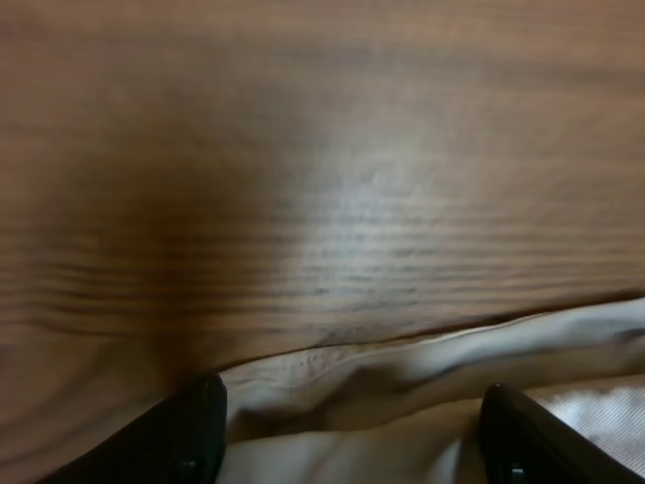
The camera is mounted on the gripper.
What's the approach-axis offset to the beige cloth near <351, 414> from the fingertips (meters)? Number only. 0.029
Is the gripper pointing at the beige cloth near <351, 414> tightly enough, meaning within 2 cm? No
